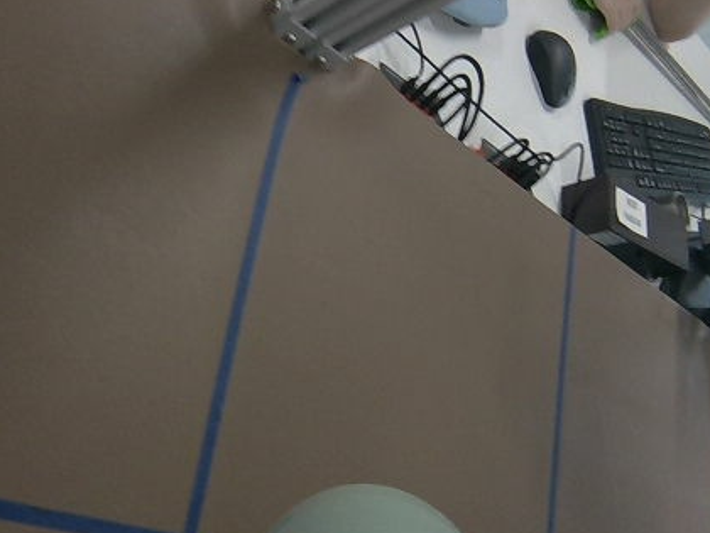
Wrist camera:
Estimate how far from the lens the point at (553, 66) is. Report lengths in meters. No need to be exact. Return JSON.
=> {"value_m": 1.08}
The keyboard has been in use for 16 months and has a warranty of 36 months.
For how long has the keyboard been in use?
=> 16 months
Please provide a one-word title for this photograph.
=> Workspace
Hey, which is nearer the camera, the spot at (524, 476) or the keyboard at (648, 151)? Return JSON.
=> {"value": "spot at (524, 476)"}
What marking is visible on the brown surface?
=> Straight blue lines
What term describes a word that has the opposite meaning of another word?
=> An antonym
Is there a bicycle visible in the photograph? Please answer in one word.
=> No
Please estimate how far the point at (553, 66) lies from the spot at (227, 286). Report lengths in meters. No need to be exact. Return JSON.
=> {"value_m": 0.71}
